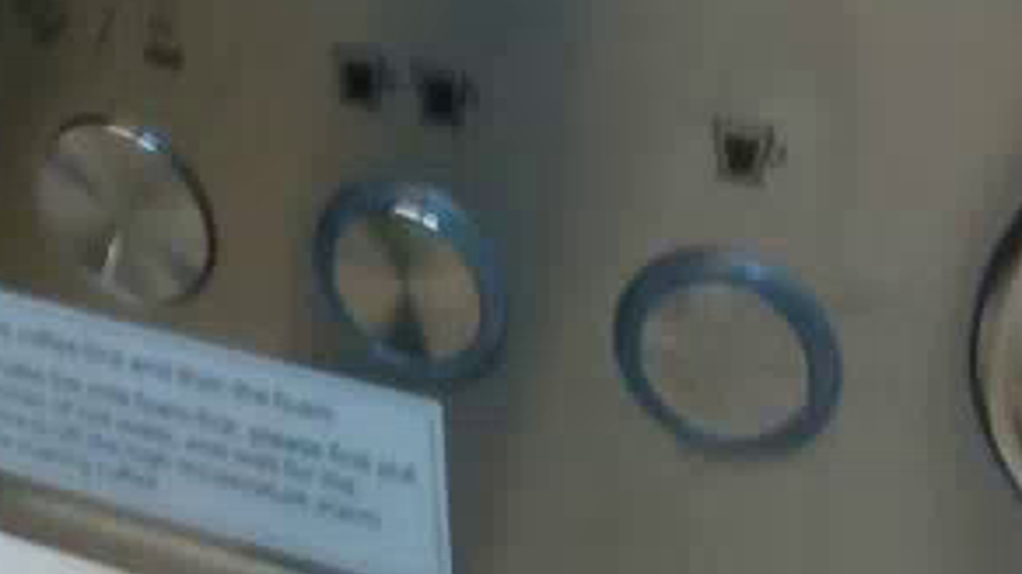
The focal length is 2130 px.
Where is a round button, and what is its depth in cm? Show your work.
Pixel: (117, 194)
Edges: (56, 140), (202, 286)
Span in the image = sqrt((202 - 56)^2 + (286 - 140)^2) = 206 px
True span ≈ 1.9 cm
Distance from the camera = focal length * true span / span in the image = 2130 * 1.9 / 206 = 19.6 cm
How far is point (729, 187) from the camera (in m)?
0.172
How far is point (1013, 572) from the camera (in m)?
0.181
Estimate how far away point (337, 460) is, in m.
0.211
